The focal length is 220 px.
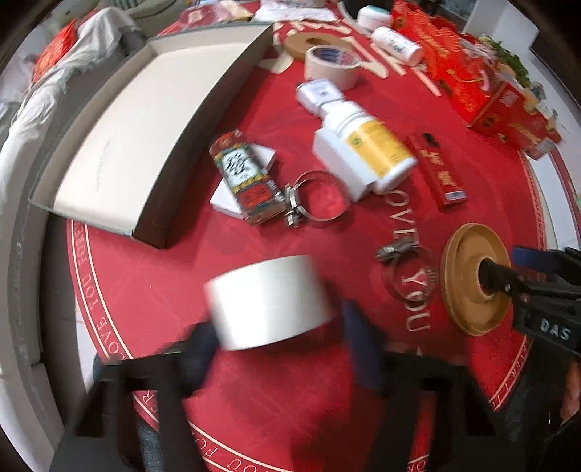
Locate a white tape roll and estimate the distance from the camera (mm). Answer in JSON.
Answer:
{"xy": [268, 301], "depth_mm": 84}

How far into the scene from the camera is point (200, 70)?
7.07 inches

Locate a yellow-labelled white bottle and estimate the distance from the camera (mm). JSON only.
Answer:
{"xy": [370, 145], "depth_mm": 114}

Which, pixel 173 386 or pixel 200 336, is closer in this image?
pixel 173 386

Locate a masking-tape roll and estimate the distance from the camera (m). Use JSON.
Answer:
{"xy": [330, 65], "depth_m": 0.141}

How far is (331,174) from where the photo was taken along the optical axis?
13.5cm

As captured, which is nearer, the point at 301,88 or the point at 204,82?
the point at 301,88

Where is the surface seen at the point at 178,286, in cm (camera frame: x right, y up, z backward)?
(-6.6, -2.3, -12.6)

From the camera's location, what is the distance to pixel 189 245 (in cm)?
13.3

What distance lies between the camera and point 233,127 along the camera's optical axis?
156 millimetres

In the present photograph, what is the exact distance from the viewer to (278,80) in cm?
17.3

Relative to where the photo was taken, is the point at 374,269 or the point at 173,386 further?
the point at 374,269

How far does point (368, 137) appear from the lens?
0.12 metres

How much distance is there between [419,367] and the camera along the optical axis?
0.207ft

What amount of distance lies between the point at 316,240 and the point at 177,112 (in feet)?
0.56

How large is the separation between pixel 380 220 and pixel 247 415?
15.0cm

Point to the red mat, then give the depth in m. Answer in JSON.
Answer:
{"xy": [254, 254], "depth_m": 0.131}

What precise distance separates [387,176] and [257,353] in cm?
12.5

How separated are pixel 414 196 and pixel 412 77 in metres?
0.20

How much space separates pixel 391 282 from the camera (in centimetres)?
12.4

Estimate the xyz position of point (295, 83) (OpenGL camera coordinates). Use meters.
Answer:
(0.010, 0.158, -0.171)

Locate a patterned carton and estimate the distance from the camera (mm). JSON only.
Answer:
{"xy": [247, 177], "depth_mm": 121}
